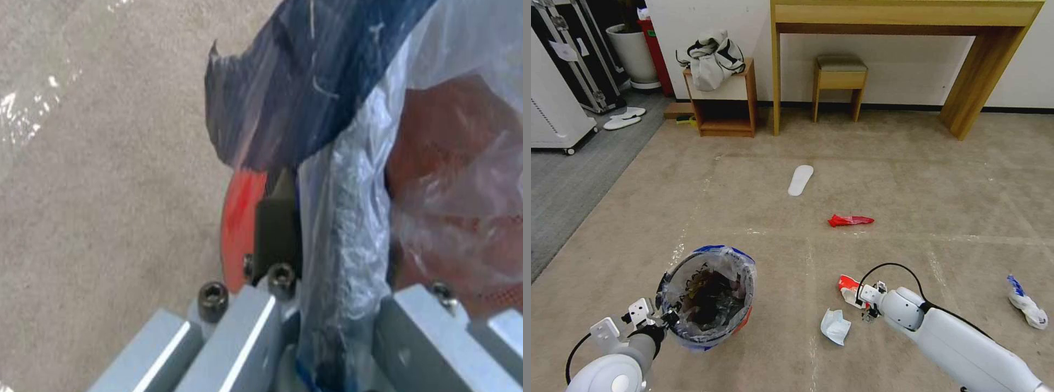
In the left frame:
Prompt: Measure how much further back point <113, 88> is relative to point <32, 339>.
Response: Around 6.7 cm

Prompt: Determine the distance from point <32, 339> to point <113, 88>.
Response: Around 21.2 cm

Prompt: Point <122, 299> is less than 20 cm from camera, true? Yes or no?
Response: No

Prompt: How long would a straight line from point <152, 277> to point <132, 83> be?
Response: Around 17.2 cm

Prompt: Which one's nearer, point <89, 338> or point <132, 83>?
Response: Point <89, 338>

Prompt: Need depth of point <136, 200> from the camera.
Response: Around 38.5 cm

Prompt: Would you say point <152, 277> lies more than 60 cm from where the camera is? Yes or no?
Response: No

